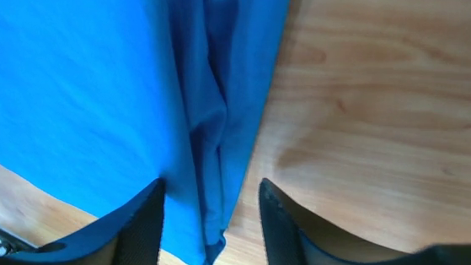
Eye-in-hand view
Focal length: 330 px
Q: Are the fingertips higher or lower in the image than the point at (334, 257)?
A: The fingertips are higher in the image.
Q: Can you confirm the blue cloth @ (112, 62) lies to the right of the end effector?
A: no
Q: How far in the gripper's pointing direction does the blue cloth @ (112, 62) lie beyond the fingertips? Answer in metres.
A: 0.026 m along the approach axis.
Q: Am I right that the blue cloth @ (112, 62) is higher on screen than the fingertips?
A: Yes.
